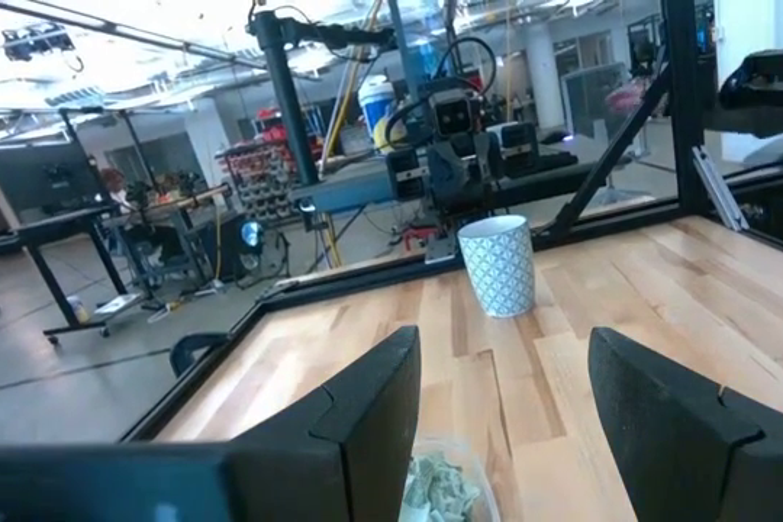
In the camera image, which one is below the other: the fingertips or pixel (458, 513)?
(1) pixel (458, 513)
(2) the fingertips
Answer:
1
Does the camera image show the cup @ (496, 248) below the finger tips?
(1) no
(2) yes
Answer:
1
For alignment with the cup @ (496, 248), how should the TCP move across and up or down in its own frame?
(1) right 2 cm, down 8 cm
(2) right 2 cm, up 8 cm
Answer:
1
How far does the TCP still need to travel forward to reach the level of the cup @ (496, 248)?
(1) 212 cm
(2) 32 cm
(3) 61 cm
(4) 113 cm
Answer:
2
